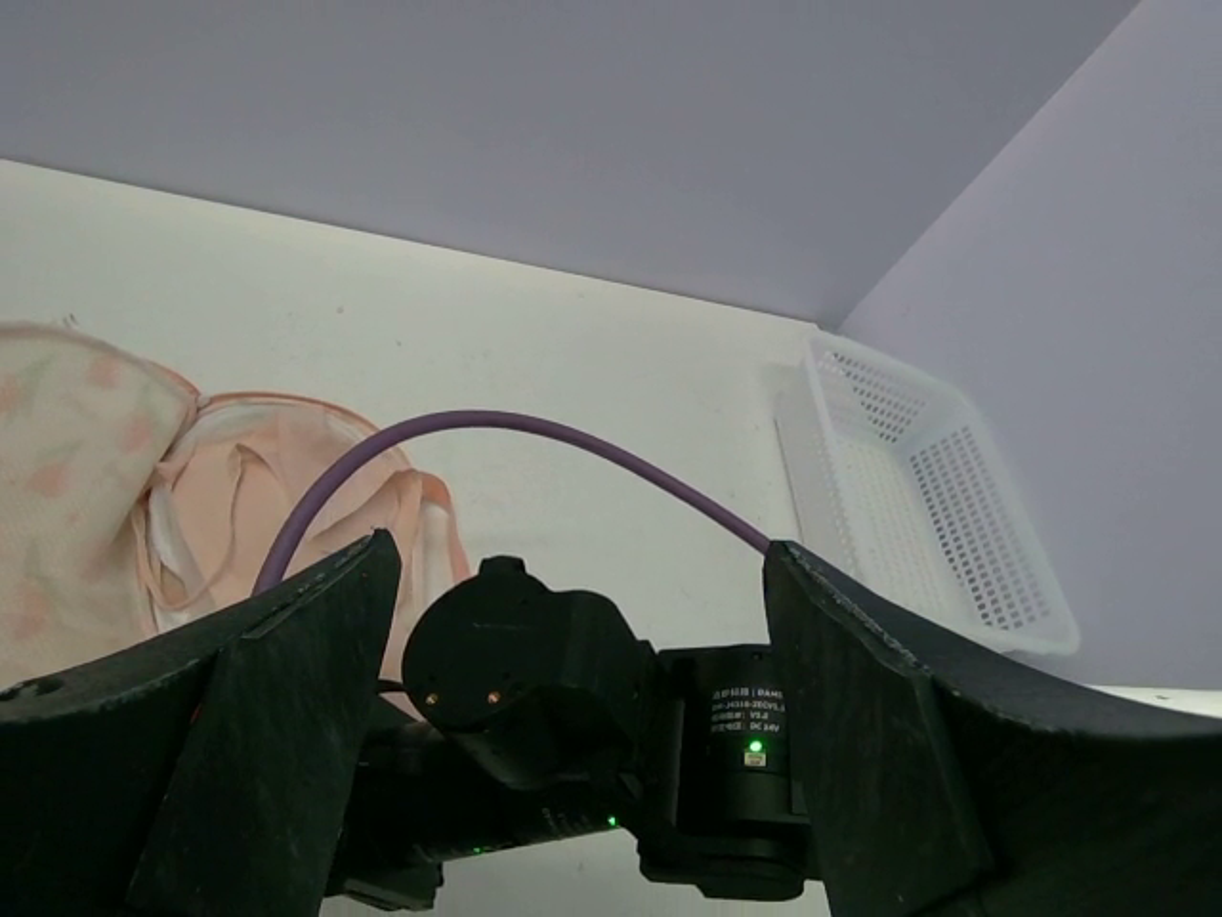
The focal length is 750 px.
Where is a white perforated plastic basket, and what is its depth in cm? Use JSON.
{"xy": [905, 497], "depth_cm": 88.0}
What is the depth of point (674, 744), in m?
0.276
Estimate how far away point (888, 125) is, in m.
0.793
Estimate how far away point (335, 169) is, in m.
0.672
